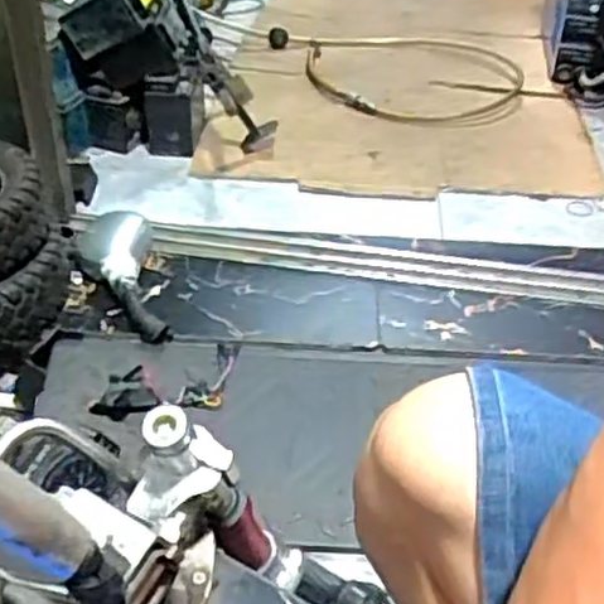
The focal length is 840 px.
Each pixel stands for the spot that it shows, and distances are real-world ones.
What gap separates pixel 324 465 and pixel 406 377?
0.531 ft

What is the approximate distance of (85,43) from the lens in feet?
4.42

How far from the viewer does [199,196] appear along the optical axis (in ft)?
4.38

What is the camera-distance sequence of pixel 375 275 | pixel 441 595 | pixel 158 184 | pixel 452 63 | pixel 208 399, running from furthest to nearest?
1. pixel 452 63
2. pixel 158 184
3. pixel 375 275
4. pixel 208 399
5. pixel 441 595

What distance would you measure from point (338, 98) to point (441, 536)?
134.3 cm

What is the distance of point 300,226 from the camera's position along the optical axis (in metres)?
1.30

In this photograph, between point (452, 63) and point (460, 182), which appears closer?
point (460, 182)

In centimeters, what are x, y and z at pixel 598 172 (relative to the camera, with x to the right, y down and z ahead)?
(53.2, -23.4, 147.6)

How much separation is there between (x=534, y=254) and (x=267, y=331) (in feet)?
1.44

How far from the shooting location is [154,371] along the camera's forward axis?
102.5cm

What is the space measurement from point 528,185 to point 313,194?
1.215 ft

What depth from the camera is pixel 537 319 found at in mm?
1133

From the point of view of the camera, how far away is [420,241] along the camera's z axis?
4.197 ft

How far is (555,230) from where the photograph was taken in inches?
52.00

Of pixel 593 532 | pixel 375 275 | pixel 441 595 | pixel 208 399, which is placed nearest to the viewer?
pixel 593 532

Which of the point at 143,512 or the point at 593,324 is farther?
the point at 593,324

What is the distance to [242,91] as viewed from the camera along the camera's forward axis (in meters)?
1.53

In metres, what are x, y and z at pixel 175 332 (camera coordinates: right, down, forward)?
(-0.159, 0.038, 1.073)

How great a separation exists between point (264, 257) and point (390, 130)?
489 mm

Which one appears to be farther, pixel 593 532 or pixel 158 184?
pixel 158 184

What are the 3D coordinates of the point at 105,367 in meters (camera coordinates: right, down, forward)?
(-0.238, 0.080, 1.036)

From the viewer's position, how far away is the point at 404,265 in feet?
4.00

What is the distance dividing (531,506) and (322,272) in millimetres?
797
